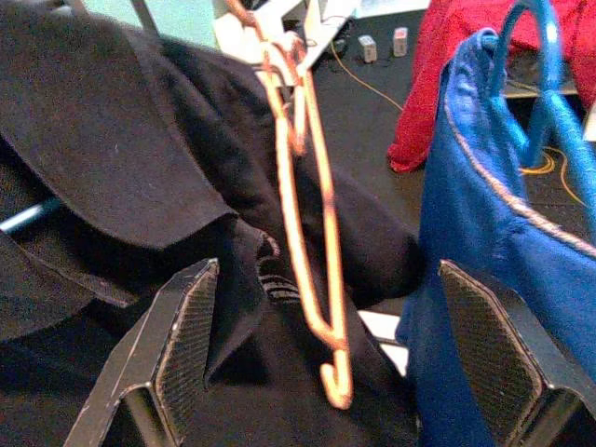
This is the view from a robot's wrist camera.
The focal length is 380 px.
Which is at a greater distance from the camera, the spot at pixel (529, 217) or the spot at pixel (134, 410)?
spot at pixel (529, 217)

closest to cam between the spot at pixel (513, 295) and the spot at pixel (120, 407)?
spot at pixel (120, 407)

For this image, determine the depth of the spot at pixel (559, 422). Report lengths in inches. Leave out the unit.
2.6

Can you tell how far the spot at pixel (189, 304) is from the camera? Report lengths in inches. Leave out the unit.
3.4

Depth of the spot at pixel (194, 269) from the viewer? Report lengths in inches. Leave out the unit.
4.0

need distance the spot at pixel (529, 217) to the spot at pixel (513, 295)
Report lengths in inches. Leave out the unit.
2.9

